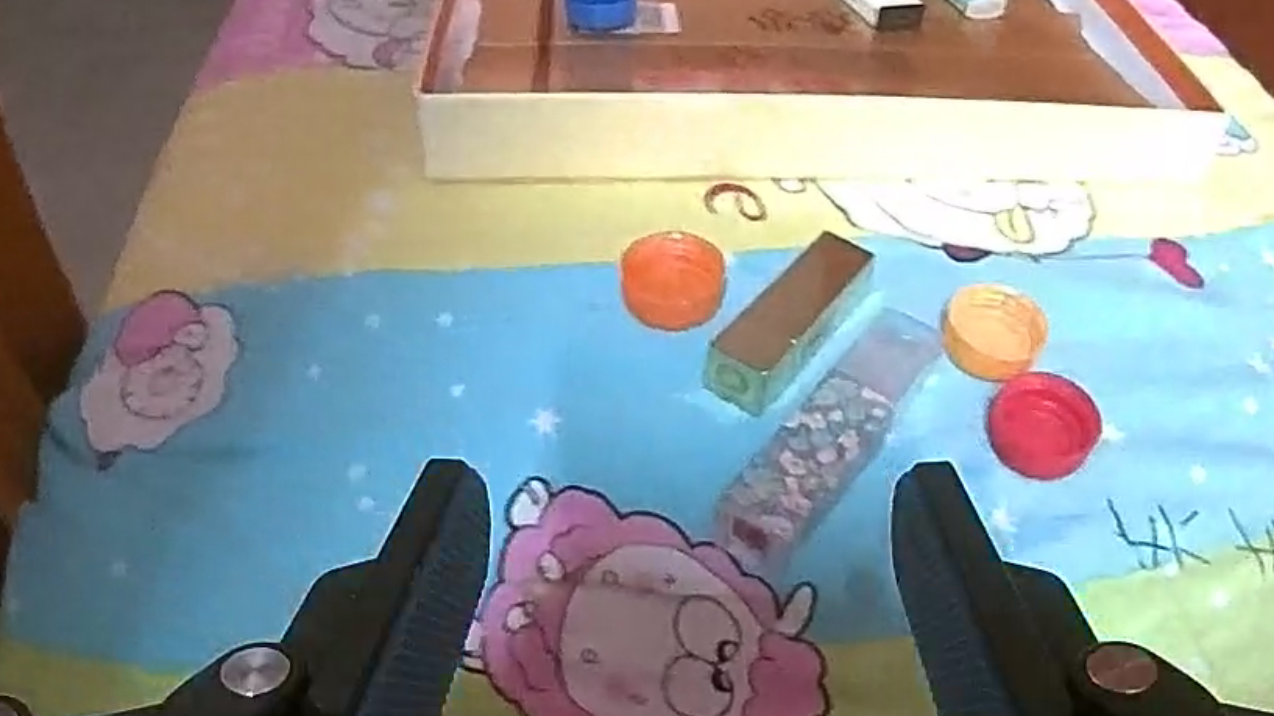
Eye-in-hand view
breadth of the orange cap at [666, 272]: 30 mm
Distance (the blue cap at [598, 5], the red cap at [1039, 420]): 245 mm
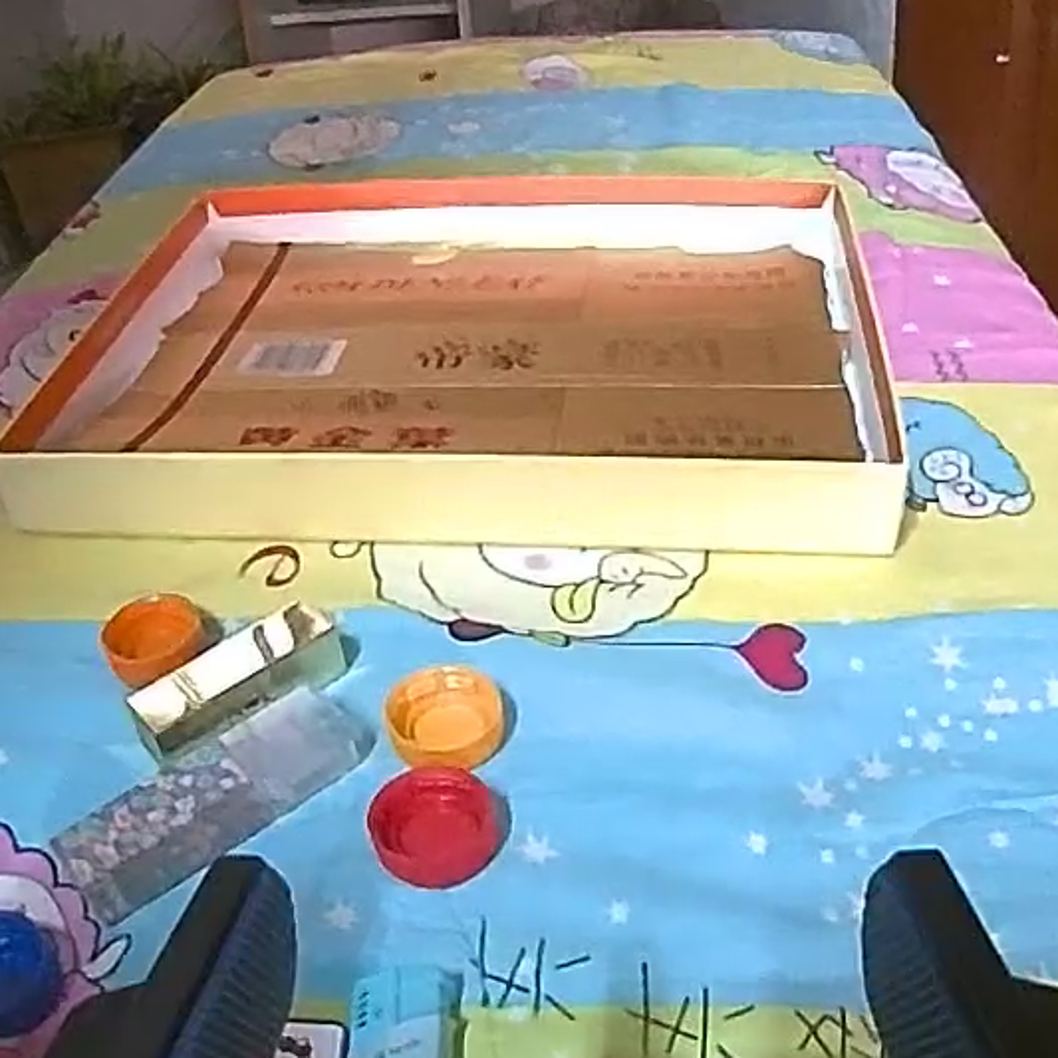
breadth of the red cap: 32 mm
